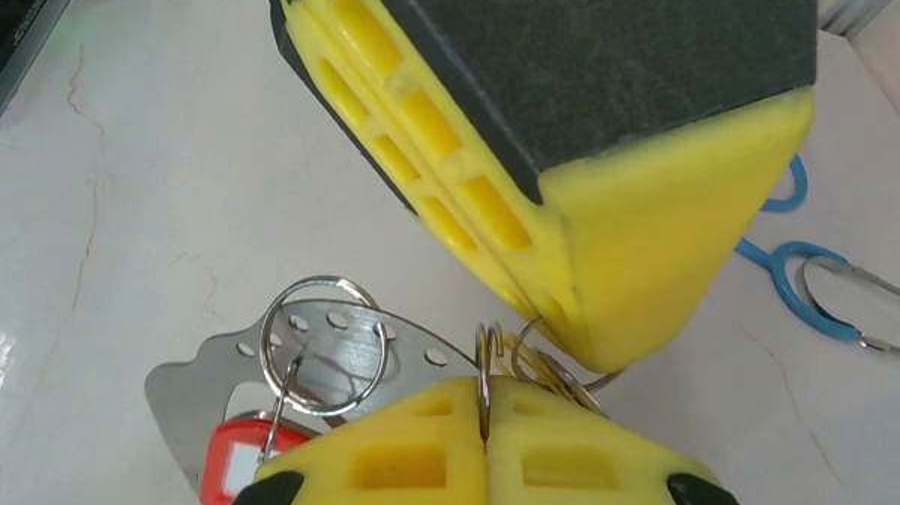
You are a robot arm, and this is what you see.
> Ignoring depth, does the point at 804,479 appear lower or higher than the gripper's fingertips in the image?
The point at 804,479 is lower in the image.
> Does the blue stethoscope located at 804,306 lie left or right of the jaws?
Going by the photo, right.
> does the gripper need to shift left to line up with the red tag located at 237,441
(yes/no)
yes
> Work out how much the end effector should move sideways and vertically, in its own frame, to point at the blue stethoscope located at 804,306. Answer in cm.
It's 19.9 cm right and 15.1 cm down.
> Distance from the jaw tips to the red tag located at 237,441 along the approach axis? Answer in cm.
Approx. 1.8 cm.
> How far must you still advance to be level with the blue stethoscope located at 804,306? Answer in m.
0.227 m along the approach axis.
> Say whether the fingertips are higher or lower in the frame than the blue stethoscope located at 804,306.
In the frame, the fingertips appear lower than the blue stethoscope located at 804,306.
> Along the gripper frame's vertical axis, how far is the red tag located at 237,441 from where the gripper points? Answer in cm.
Move 3.0 cm down.
